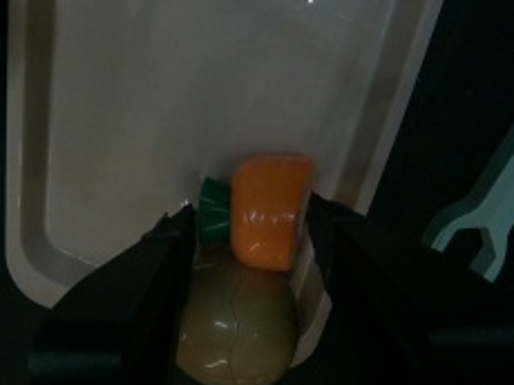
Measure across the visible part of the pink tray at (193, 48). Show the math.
True span ≈ 16.1 cm
Edge pixels: (7, 98), (410, 98)
Span in pixels = 410 - 7 = 403 px
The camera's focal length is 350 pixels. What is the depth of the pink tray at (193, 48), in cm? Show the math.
Depth = focal length * true span / span in pixels = 350 * 16.1 / 403 = 14.0 cm
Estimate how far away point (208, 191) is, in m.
0.148
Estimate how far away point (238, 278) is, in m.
0.142
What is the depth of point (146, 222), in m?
0.167
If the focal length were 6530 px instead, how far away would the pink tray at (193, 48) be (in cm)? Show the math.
Depth = focal length * true span / span in pixels = 6530 * 16.1 / 403 = 260.9 cm
